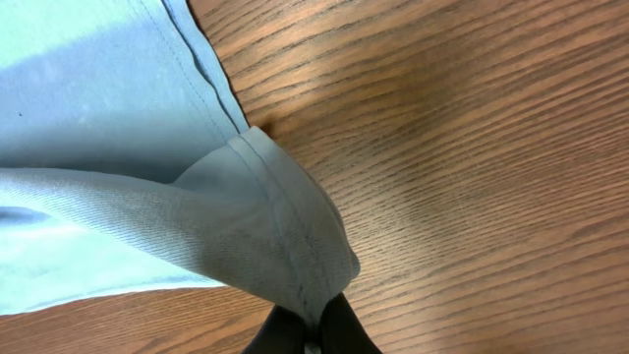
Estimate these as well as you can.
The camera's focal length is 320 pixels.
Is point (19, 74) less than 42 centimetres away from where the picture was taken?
yes
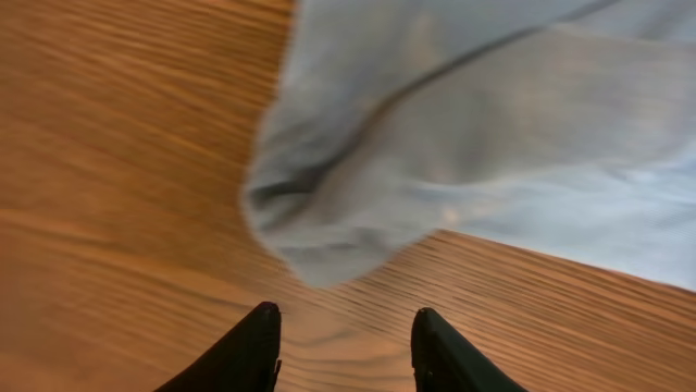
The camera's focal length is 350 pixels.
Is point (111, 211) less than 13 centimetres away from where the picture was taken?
no
